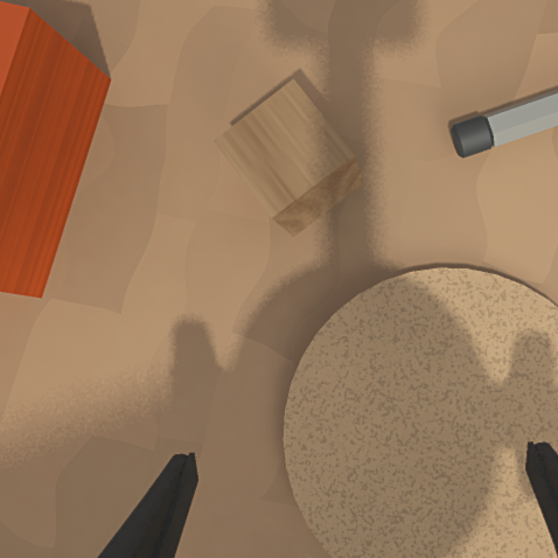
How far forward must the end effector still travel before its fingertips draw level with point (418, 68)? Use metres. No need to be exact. roughly 0.08 m
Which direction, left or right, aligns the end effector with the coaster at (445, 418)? right
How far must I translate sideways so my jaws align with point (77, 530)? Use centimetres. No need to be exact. 8 cm left
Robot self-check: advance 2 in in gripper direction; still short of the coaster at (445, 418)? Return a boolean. false
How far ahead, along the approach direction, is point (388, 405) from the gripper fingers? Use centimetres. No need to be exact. roughly 3 cm
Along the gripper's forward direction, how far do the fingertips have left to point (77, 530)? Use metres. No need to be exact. roughly 0.02 m
